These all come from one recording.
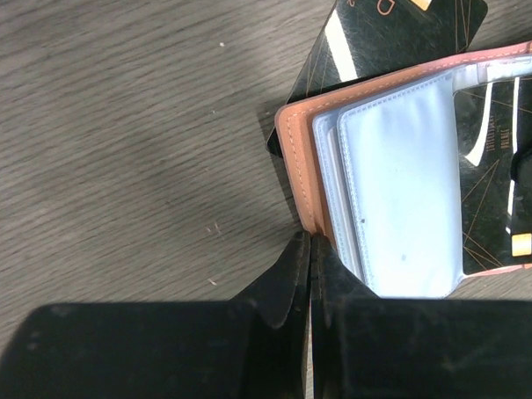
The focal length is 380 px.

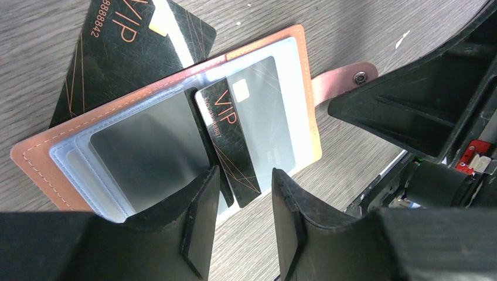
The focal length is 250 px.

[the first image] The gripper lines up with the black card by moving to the right.
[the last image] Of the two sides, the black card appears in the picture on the left.
